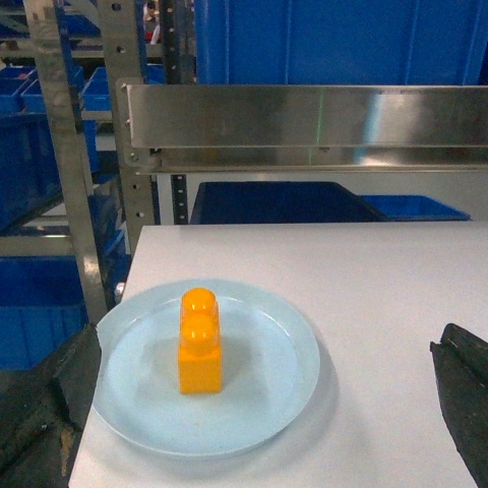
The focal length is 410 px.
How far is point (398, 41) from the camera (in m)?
0.438
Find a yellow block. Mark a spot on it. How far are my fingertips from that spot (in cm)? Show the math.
Where the fingertips would meet: pixel (263, 345), depth ≈ 10.0 cm
Yellow block: pixel (198, 341), depth ≈ 28.3 cm
Forward = object depth - fingertip depth = 28.3 - 10.0 = 18.3 cm
Right of the fingertips ≈ -2.9 cm
Down from the fingertips ≈ 3.8 cm
Total distance = √(forward² + right² + down²) = √(18.3² + (-2.9)² + 3.8²) = 18.9 cm
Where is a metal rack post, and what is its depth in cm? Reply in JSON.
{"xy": [74, 154], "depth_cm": 57.6}
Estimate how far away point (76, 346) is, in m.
0.088
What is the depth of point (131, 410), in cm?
28.9
